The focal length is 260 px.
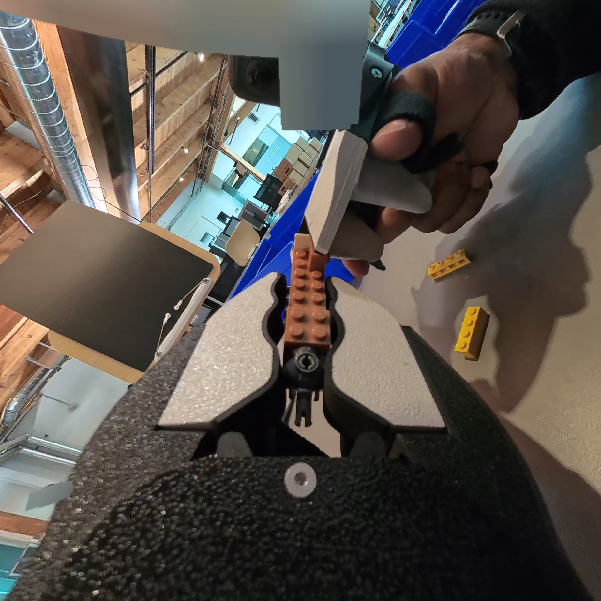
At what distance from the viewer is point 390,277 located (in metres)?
0.288

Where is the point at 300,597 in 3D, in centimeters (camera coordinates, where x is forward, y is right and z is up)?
(3.7, 0.0, -4.2)

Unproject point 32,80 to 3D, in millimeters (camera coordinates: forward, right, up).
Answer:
(1849, -1839, 1509)

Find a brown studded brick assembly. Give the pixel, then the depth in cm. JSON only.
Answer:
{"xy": [308, 313], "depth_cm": 10.2}

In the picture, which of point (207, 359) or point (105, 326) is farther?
point (105, 326)

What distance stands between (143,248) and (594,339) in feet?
2.432

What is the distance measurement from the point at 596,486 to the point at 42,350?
6.596 meters

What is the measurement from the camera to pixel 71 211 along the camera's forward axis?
66.9 cm

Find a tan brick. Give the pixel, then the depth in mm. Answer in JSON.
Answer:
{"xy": [301, 240], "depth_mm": 132}

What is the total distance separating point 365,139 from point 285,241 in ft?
1.649

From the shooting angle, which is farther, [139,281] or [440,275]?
[139,281]

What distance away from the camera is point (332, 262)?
33.5cm

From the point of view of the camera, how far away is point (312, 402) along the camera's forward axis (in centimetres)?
28.1

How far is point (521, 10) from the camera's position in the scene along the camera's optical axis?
159mm

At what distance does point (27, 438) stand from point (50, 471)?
769 mm

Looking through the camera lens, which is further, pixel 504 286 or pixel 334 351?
pixel 504 286

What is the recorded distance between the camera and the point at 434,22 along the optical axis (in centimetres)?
61.9

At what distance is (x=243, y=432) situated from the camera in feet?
0.223

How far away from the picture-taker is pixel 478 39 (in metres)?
0.161
